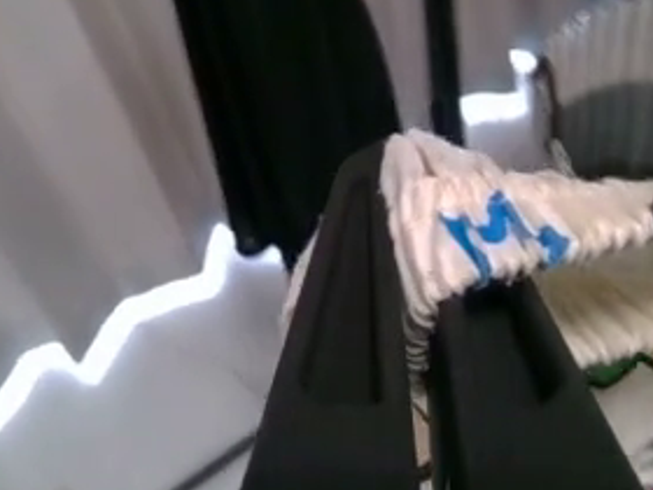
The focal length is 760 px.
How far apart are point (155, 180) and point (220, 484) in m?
0.549

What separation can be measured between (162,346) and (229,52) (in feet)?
2.642

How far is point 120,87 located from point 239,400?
1.835 ft

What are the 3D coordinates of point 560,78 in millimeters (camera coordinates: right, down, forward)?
(348, -249, 1109)

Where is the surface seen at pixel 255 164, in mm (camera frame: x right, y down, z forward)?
(-72, -83, 767)

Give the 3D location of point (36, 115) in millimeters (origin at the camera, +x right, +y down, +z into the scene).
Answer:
(-466, -208, 1201)

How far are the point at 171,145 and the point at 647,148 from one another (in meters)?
0.830

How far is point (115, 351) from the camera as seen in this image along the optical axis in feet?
4.536

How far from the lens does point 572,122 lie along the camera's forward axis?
1.173 m

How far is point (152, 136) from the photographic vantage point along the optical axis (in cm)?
135.2

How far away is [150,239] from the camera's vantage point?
1.434 m

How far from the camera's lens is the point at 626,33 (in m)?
1.114

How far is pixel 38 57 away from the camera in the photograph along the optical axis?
1141 millimetres

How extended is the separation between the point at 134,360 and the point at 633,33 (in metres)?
0.991

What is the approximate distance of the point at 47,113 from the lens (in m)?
1.207

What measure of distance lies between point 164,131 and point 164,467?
57.5 cm

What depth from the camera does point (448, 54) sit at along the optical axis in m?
0.874

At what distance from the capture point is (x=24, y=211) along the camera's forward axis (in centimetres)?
127.8
